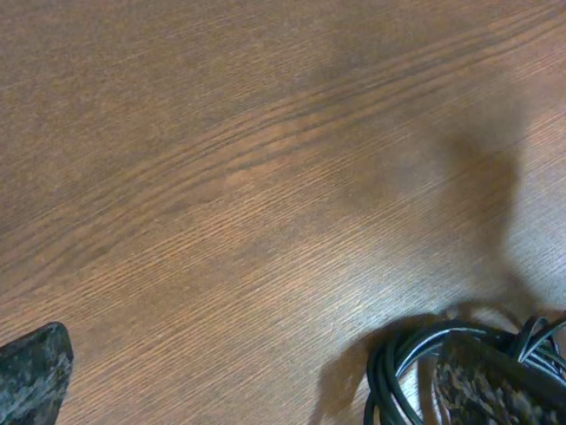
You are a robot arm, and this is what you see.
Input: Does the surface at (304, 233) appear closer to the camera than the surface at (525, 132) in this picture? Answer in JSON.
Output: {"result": true}
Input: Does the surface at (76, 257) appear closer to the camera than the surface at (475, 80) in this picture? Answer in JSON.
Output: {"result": true}
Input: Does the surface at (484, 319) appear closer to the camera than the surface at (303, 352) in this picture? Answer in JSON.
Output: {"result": false}
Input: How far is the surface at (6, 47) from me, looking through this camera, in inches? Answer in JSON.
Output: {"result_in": 8.9}
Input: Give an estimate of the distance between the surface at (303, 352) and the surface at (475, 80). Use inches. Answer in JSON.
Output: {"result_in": 10.2}
